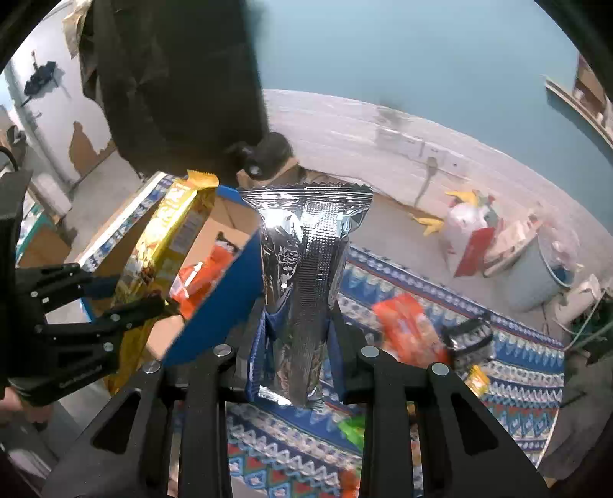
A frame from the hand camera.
<question>Where in the image can you see the silver pack?</question>
<answer>(x=302, y=268)</answer>
<question>What's the distance from my viewpoint to the spot at (x=381, y=79)? Roughly is fine. Spell it out.</question>
<answer>five hundred seventy millimetres</answer>
<question>Tell me if the spot at (x=222, y=354) is farther away than the spot at (x=240, y=294).</question>
<answer>no</answer>
